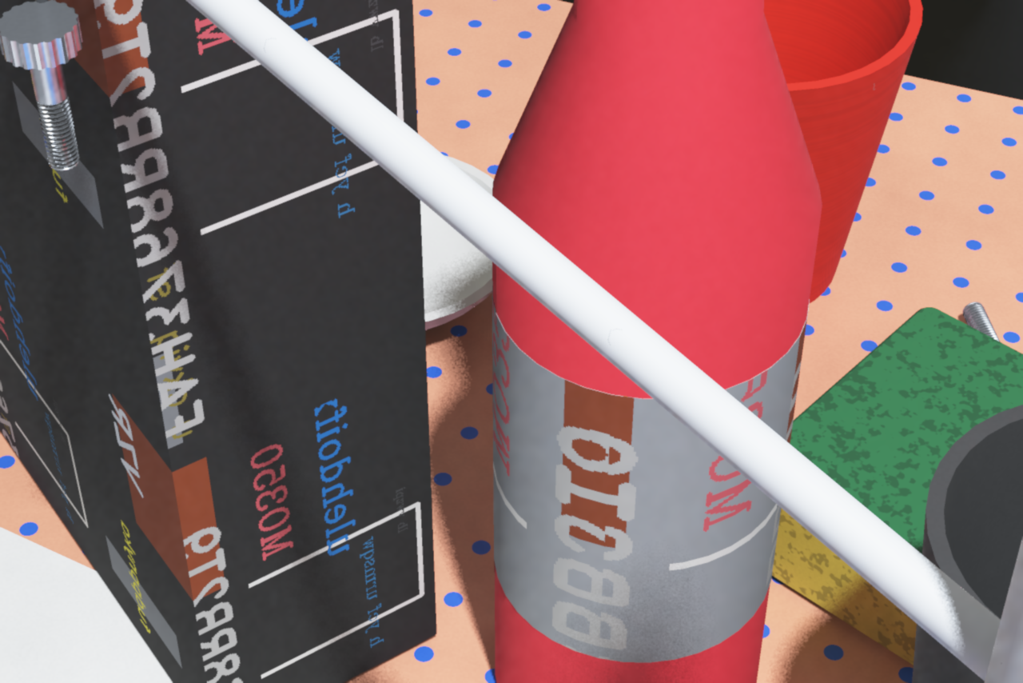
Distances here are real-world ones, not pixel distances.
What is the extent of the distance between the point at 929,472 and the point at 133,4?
0.741ft

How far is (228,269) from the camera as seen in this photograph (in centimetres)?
35.2

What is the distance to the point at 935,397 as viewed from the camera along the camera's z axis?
468 millimetres

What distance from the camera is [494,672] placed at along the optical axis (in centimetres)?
45.1

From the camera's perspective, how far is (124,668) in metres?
0.45

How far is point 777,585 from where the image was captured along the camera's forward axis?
0.47m

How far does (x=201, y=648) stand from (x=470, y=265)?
0.565 feet

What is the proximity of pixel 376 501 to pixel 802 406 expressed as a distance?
0.478ft

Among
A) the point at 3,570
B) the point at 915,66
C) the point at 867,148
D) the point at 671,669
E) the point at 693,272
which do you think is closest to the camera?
the point at 693,272

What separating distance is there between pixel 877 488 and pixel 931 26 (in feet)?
5.31

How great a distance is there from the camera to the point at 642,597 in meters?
0.39

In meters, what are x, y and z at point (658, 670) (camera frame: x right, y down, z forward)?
(0.030, 0.068, 0.405)

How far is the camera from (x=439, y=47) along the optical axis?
637 millimetres

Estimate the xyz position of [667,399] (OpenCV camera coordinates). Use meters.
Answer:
(0.018, 0.007, 0.225)

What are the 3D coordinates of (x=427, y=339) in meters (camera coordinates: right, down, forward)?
(-0.023, -0.001, 0.534)

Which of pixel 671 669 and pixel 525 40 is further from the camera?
pixel 525 40

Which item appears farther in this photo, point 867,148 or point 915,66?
point 915,66

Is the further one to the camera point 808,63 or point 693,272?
point 808,63

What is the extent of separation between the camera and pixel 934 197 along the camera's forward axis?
580mm

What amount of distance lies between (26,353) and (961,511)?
212 mm

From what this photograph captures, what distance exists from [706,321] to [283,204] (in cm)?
7.8

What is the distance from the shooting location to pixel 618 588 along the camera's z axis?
0.39 m

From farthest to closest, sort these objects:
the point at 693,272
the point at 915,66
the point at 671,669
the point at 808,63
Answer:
the point at 915,66
the point at 808,63
the point at 671,669
the point at 693,272
